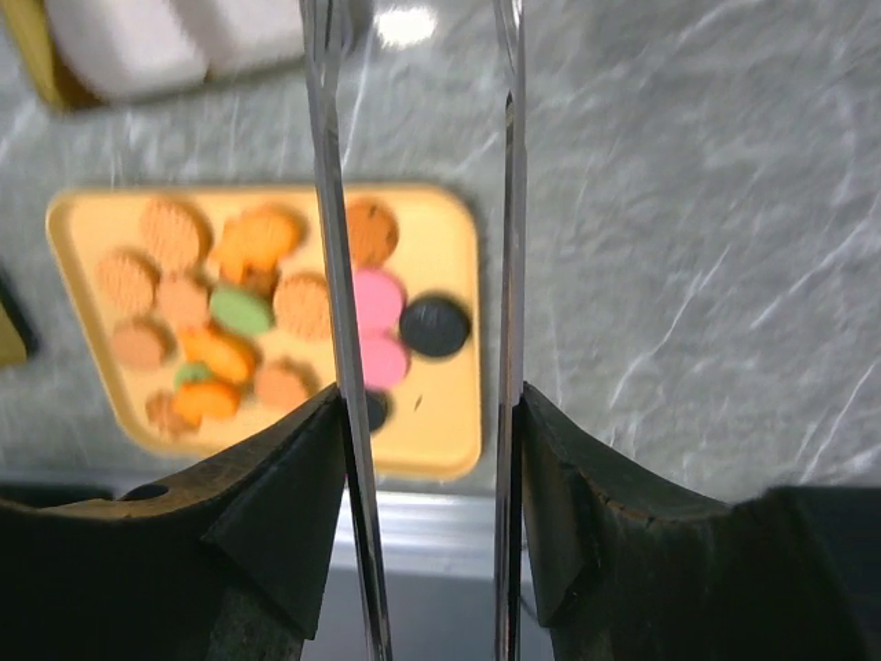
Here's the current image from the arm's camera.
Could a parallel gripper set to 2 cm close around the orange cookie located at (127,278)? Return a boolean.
False

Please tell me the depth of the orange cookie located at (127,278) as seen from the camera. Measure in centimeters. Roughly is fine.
The orange cookie located at (127,278) sits about 39 cm away.

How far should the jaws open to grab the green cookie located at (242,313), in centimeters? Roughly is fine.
Probably around 5 cm.

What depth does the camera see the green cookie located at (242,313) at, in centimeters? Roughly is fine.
Roughly 38 cm from the viewpoint.

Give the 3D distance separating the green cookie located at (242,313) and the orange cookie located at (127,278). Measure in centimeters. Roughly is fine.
Looks like 9 cm.

